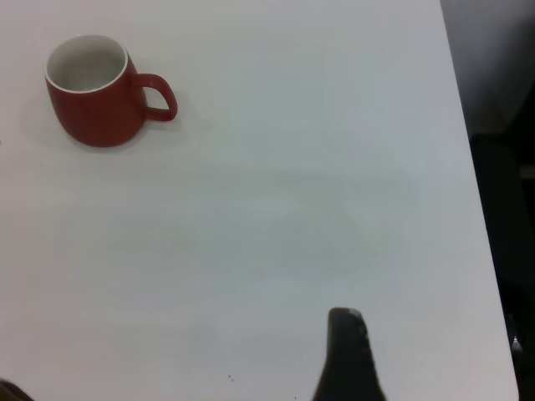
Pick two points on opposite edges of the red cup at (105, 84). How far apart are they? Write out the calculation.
Actual size ≈ 11.6 cm
Endpoints: (82, 35), (131, 138)
Apparent size = √((131 - 82)² + (138 - 35)²) = 114 px
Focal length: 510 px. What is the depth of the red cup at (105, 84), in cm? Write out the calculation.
Distance from the camera = focal length × actual size / apparent size = 510 × 11.6 / 114 = 51.9 cm
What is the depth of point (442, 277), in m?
0.494
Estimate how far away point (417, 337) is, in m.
0.465
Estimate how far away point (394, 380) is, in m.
0.447
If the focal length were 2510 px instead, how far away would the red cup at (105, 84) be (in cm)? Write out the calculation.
Distance from the camera = focal length × actual size / apparent size = 2510 × 11.6 / 114 = 255.4 cm
